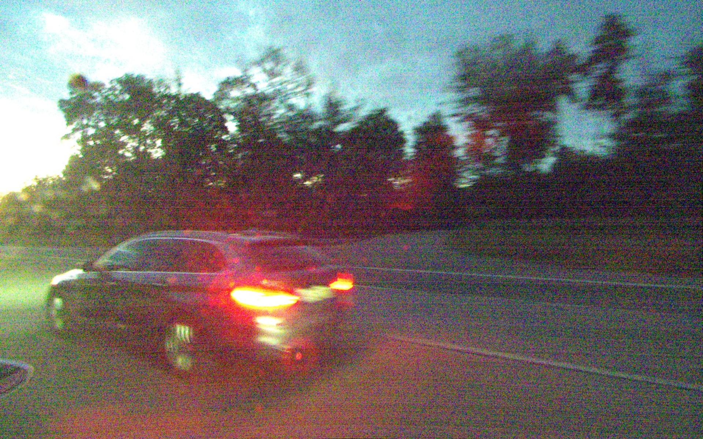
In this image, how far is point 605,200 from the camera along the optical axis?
158 feet

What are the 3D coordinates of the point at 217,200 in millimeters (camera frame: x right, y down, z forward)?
(-22780, -4204, 60903)

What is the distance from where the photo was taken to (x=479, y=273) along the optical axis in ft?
41.7

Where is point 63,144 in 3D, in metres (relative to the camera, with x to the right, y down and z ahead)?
(-61.27, -16.74, 76.43)

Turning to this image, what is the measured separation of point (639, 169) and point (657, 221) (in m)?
16.6

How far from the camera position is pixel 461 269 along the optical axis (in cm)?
1438

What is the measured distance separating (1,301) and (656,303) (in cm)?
1403

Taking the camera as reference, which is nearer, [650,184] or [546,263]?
[546,263]

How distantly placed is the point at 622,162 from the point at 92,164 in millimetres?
91246

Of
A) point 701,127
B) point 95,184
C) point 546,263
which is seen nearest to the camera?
point 546,263

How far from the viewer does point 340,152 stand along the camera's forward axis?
40356 millimetres

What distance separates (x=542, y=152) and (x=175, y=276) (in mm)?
48267

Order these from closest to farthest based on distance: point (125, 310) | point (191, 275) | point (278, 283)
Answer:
point (278, 283) → point (191, 275) → point (125, 310)

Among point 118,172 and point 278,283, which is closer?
point 278,283

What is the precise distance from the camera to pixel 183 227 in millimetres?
47074

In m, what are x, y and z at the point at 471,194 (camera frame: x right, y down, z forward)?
(19.21, -4.90, 58.03)

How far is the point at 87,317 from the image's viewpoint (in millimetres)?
4799

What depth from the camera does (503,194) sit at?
51.7 metres

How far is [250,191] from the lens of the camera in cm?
4194

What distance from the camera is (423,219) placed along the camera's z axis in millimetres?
58493

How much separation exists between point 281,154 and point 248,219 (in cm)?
869

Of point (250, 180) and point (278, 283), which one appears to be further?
point (250, 180)

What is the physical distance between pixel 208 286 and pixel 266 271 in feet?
2.32
